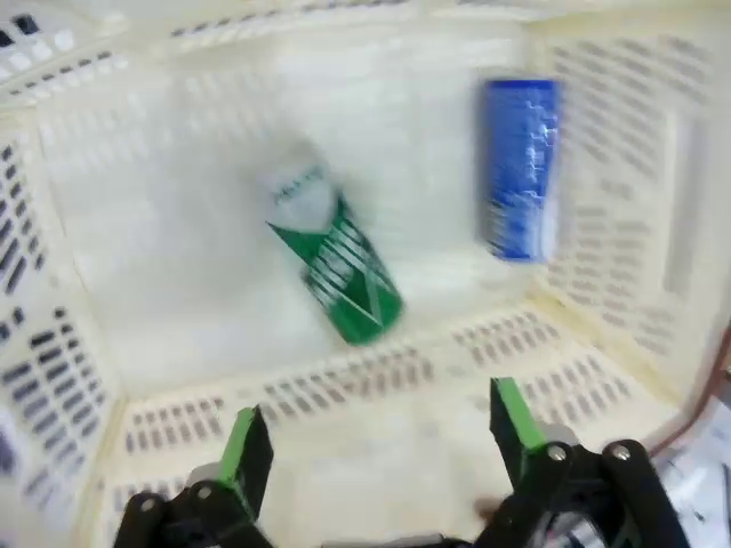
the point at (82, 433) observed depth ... 8.3 in.
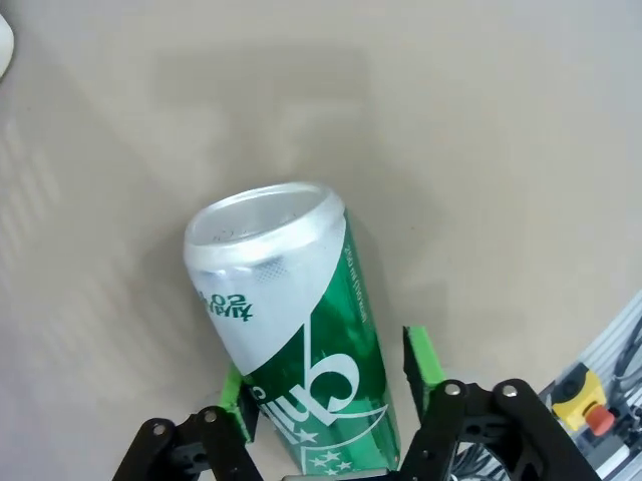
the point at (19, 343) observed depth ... 5.4 in.
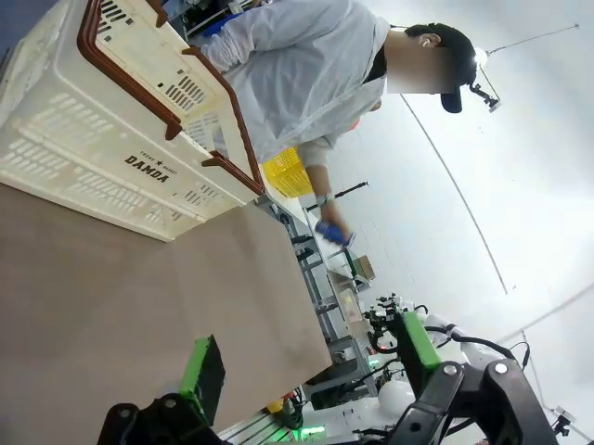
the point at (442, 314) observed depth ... 157.5 in.
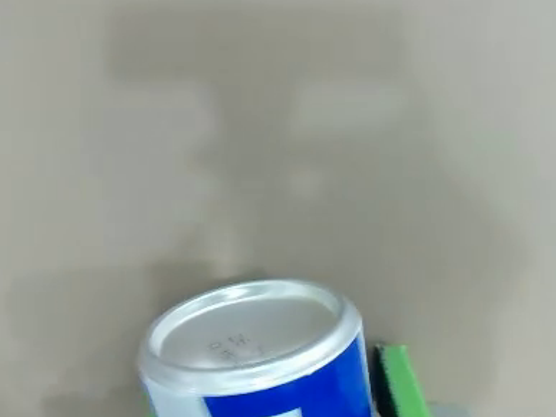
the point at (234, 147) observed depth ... 5.3 in.
